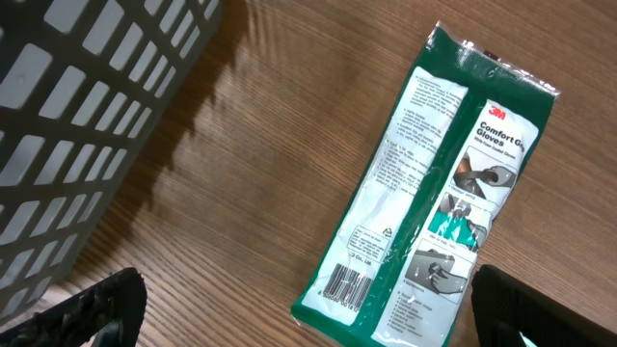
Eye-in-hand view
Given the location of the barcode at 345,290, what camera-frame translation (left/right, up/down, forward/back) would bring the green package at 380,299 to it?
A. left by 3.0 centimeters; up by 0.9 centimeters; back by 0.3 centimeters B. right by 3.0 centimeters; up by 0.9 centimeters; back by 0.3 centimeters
A
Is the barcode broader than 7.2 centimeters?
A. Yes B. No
B
